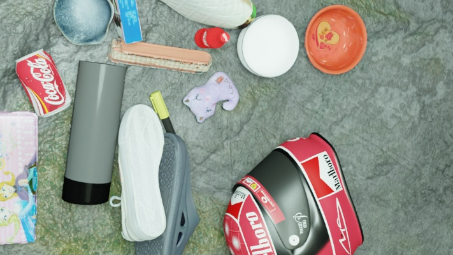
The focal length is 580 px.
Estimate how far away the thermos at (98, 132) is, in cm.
101.0
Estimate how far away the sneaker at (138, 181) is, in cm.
102.5
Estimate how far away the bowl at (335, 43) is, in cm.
112.0
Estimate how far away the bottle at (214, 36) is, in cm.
102.2
